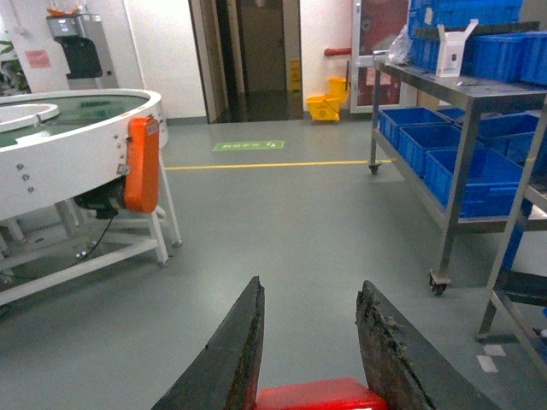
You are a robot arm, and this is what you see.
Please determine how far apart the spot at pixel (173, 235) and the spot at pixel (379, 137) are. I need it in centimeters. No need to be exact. 160 cm
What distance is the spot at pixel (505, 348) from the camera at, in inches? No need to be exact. 52 in
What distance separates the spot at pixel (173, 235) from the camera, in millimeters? 2044 mm
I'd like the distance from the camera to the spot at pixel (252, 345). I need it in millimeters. 82 mm
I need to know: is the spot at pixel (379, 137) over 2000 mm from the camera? Yes
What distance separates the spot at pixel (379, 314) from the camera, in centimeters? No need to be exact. 8 cm
